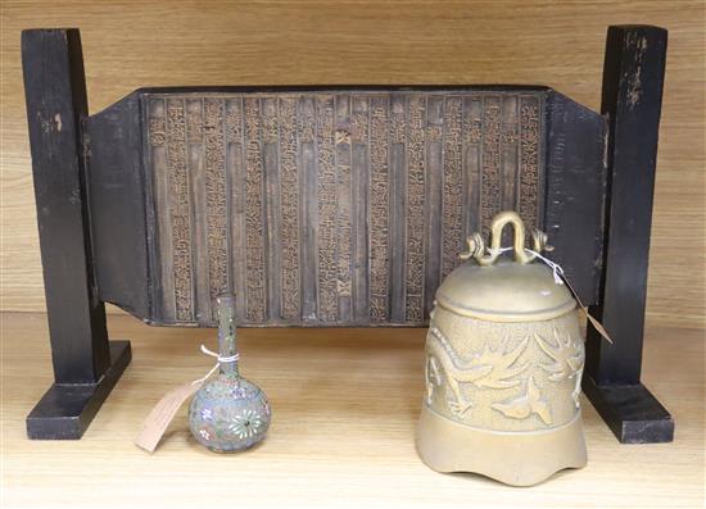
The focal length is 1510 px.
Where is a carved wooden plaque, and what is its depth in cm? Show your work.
Position in the image: (331, 198)
Edges: (154, 221), (543, 163)
Apparent size = √((543 − 154)² + (221 − 163)²) = 393 px
True size ≈ 30.9 cm
Depth = focal length × true size ÷ apparent size = 1510 × 30.9 ÷ 393 = 118.7 cm
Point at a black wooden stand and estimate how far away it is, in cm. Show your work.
Position in the image: (629, 233)
Edges: (621, 441), (633, 26)
Apparent size = √((633 − 621)² + (441 − 26)²) = 415 px
True size ≈ 32.2 cm
Depth = focal length × true size ÷ apparent size = 1510 × 32.2 ÷ 415 = 117.2 cm
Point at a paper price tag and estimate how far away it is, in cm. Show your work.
Position in the image: (163, 416)
Edges: (139, 446), (199, 381)
Apparent size = √((199 − 139)² + (446 − 381)²) = 88 px
True size ≈ 6.7 cm
Depth = focal length × true size ÷ apparent size = 1510 × 6.7 ÷ 88 = 115.0 cm
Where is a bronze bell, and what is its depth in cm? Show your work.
Position in the image: (502, 366)
Edges: (502, 481), (505, 212)
Apparent size = √((505 − 502)² + (481 − 212)²) = 269 px
True size ≈ 19.2 cm
Depth = focal length × true size ÷ apparent size = 1510 × 19.2 ÷ 269 = 107.8 cm
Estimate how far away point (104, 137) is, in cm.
117.3
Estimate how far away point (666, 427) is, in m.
1.147
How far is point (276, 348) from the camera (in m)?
1.339
